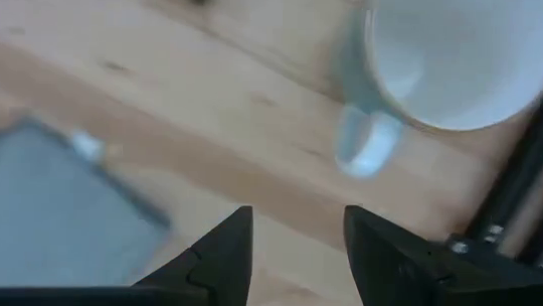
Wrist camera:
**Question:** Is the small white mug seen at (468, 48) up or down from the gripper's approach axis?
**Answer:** up

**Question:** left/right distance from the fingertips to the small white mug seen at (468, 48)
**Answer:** right by 14.6 centimetres

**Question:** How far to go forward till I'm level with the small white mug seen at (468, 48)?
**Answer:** 17.3 centimetres

